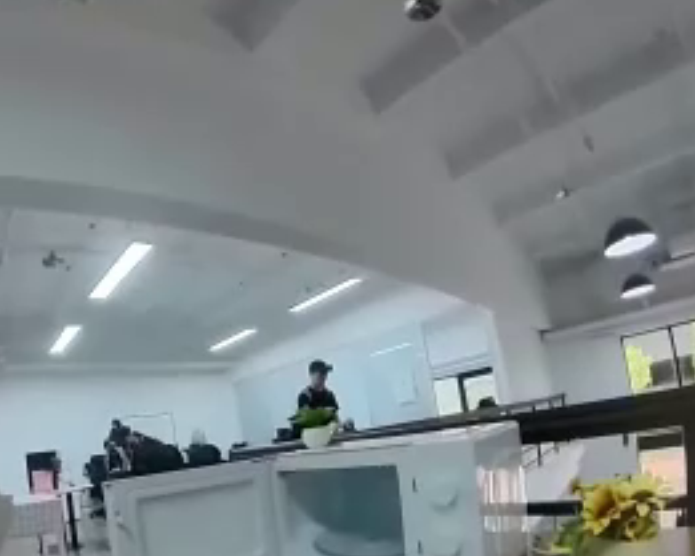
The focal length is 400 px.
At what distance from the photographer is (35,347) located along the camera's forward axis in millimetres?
4174

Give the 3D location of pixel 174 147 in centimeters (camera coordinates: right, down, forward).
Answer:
(-77.8, -67.8, 192.8)

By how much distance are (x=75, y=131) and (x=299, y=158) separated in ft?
4.676

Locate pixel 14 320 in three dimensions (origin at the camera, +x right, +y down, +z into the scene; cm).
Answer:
(-424.4, 26.6, 414.2)

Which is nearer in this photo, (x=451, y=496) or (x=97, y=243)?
(x=451, y=496)

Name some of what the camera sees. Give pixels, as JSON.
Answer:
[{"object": "open microwave", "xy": [387, 517]}]

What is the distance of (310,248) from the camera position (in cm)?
267.9

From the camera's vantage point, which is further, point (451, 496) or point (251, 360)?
point (251, 360)

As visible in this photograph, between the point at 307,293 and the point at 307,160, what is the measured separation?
3.212 meters

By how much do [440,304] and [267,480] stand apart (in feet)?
16.624

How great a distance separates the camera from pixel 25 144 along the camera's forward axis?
4.349ft

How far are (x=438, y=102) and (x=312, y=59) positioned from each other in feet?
4.148

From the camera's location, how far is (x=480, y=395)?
17.632 ft

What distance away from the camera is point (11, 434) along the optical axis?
3498mm

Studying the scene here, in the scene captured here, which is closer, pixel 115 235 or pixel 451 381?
pixel 115 235

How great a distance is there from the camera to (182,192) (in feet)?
6.051

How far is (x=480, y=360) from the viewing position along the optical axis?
17.724ft

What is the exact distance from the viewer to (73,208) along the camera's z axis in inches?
60.93
